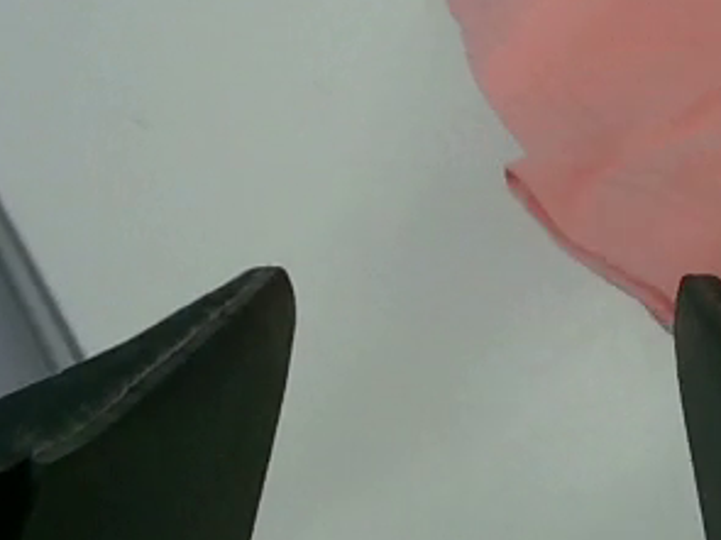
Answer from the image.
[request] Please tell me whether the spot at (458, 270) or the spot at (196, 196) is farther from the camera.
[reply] the spot at (196, 196)
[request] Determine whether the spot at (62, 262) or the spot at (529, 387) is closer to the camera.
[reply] the spot at (529, 387)
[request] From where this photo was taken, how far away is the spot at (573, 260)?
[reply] 17.4 inches
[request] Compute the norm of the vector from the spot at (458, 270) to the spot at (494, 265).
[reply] 0.7 inches
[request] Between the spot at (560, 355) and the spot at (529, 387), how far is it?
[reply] 0.8 inches
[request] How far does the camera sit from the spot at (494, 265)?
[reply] 18.2 inches
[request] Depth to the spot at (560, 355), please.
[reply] 17.5 inches
